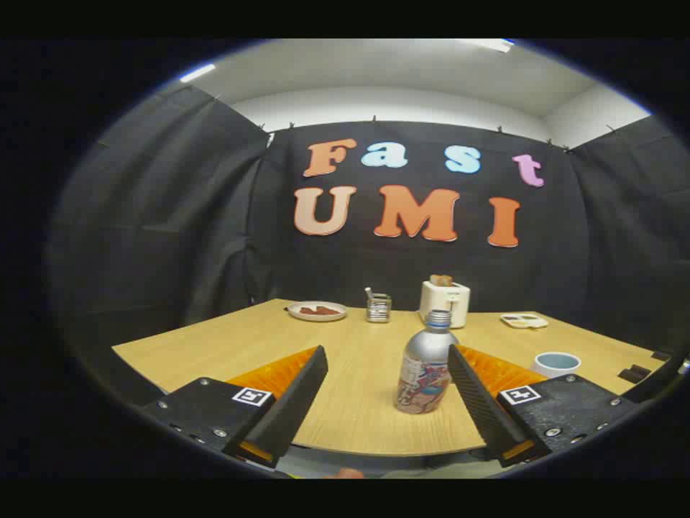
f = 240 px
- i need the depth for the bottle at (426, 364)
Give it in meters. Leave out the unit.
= 0.219
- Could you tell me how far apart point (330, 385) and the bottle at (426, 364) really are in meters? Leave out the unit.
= 0.188
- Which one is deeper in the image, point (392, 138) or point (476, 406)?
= point (392, 138)
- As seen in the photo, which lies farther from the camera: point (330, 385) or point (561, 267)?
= point (561, 267)
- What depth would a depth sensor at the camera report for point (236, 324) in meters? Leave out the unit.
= 0.622
